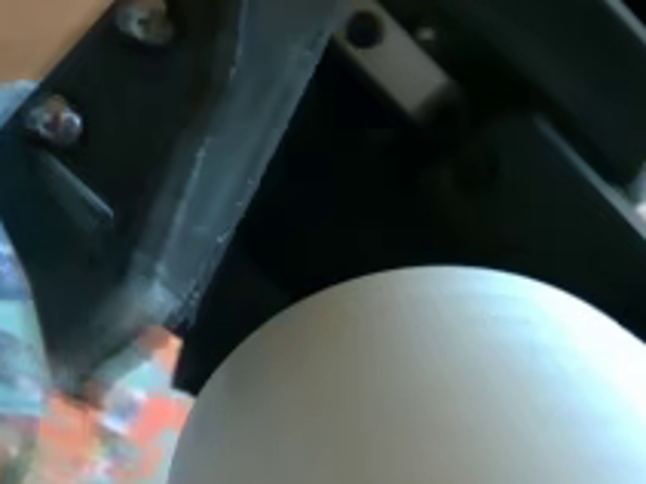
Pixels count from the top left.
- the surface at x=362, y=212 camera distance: 0.171 metres
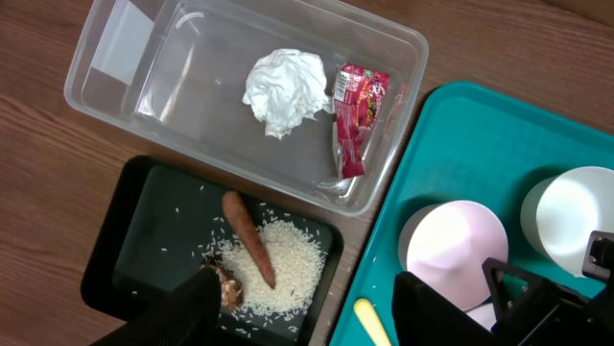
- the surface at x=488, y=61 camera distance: 0.392 metres
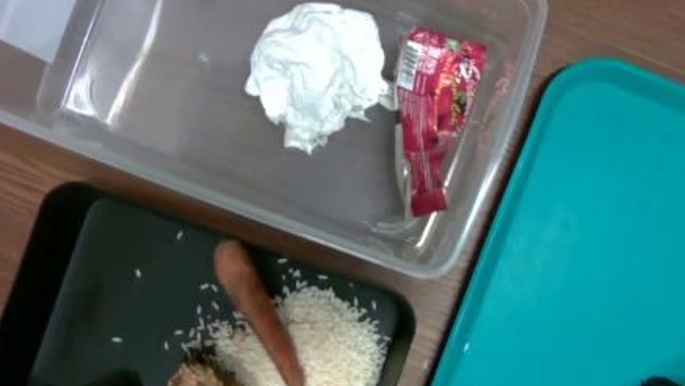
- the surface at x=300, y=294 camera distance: 0.387 metres
